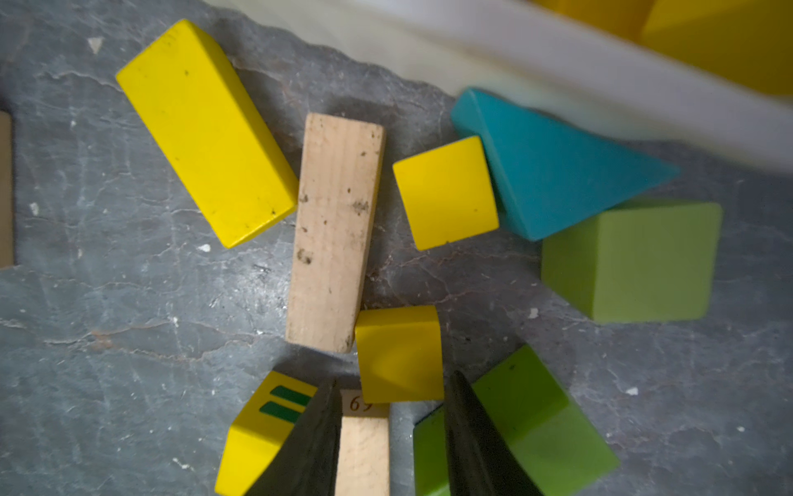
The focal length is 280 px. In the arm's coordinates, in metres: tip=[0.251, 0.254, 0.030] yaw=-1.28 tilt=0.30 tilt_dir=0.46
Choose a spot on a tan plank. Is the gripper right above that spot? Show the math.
Tan plank: at (335, 232)
Going straight down, the gripper lands at: (391, 396)
Gap right in the image ≈ -0.020 m
Gap up in the image ≈ 0.053 m
Image right, in the arm's axes = (cos(yaw), sin(yaw)) = (cos(-1.28), sin(-1.28)) = (0.287, -0.958)
Image up, in the arm's axes = (-sin(yaw), cos(yaw)) = (0.958, 0.287)
Move = gap right * image right + gap up * image up = -0.020 * (0.287, -0.958) + 0.053 * (0.958, 0.287) = (0.045, 0.034) m
New position = tip + move = (0.251, 0.254) + (0.045, 0.034) = (0.296, 0.288) m
Length of the move = sqrt(0.045^2 + 0.034^2) = 0.056 m
Lined up (within 0.02 m)? 0.056 >= 0.02, so no
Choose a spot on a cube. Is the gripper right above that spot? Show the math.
Cube: at (446, 193)
Going straight down, the gripper lands at: (391, 396)
Gap right in the image ≈ 0.015 m
Gap up in the image ≈ 0.065 m
Image right, in the arm's axes = (cos(yaw), sin(yaw)) = (cos(-1.28), sin(-1.28)) = (0.287, -0.958)
Image up, in the arm's axes = (-sin(yaw), cos(yaw)) = (0.958, 0.287)
Move = gap right * image right + gap up * image up = 0.015 * (0.287, -0.958) + 0.065 * (0.958, 0.287) = (0.067, 0.004) m
New position = tip + move = (0.251, 0.254) + (0.067, 0.004) = (0.318, 0.258) m
Length of the move = sqrt(0.067^2 + 0.004^2) = 0.067 m
Lined up (within 0.02 m)? 0.067 >= 0.02, so no
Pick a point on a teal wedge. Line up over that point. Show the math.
Teal wedge: at (554, 172)
Going straight down, the gripper lands at: (391, 396)
Gap right in the image ≈ 0.042 m
Gap up in the image ≈ 0.070 m
Image right, in the arm's axes = (cos(yaw), sin(yaw)) = (cos(-1.28), sin(-1.28)) = (0.287, -0.958)
Image up, in the arm's axes = (-sin(yaw), cos(yaw)) = (0.958, 0.287)
Move = gap right * image right + gap up * image up = 0.042 * (0.287, -0.958) + 0.070 * (0.958, 0.287) = (0.079, -0.020) m
New position = tip + move = (0.251, 0.254) + (0.079, -0.020) = (0.330, 0.234) m
Length of the move = sqrt(0.079^2 + (-0.020)^2) = 0.081 m
Lined up before the move (within 0.02 m)? 0.081 >= 0.02, so no
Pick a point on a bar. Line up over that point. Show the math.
Bar: at (205, 133)
Going straight down, the gripper lands at: (391, 396)
Gap right in the image ≈ -0.061 m
Gap up in the image ≈ 0.082 m
Image right, in the arm's axes = (cos(yaw), sin(yaw)) = (cos(-1.28), sin(-1.28)) = (0.287, -0.958)
Image up, in the arm's axes = (-sin(yaw), cos(yaw)) = (0.958, 0.287)
Move = gap right * image right + gap up * image up = -0.061 * (0.287, -0.958) + 0.082 * (0.958, 0.287) = (0.061, 0.082) m
New position = tip + move = (0.251, 0.254) + (0.061, 0.082) = (0.312, 0.336) m
Length of the move = sqrt(0.061^2 + 0.082^2) = 0.102 m
Lined up before the move (within 0.02 m)? 0.102 >= 0.02, so no
